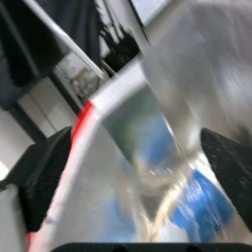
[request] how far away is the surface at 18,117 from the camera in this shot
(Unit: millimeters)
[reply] 742
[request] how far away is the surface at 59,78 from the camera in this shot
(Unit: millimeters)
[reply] 1175
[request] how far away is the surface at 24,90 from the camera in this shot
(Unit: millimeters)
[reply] 713
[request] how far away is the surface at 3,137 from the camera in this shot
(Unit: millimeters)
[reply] 742
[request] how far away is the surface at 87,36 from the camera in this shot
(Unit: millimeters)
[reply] 1060
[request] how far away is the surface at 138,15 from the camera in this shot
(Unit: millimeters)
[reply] 2003
